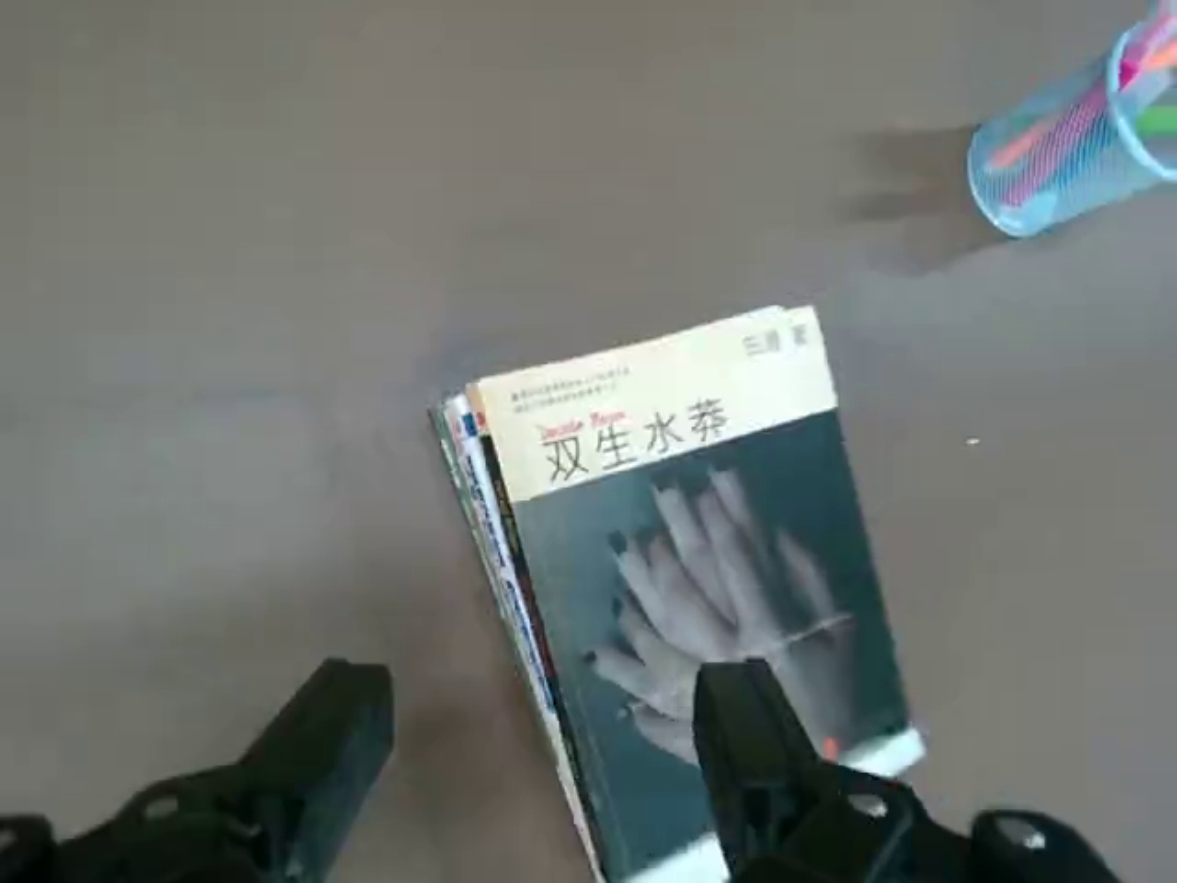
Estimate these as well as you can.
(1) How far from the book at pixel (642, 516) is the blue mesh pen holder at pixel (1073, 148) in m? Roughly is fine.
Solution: The straight-line distance between the blue mesh pen holder at pixel (1073, 148) and the book at pixel (642, 516) is 0.35 m.
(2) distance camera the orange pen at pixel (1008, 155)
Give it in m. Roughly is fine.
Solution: The estimated depth of the orange pen at pixel (1008, 155) from the camera is 0.45 m.
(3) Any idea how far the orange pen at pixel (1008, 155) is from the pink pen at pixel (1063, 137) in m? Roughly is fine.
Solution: From the orange pen at pixel (1008, 155) to the pink pen at pixel (1063, 137) it is 0.04 m.
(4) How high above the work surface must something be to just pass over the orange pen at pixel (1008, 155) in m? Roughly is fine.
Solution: Measured up from the work surface, the highest point of the orange pen at pixel (1008, 155) is at 0.05 m.
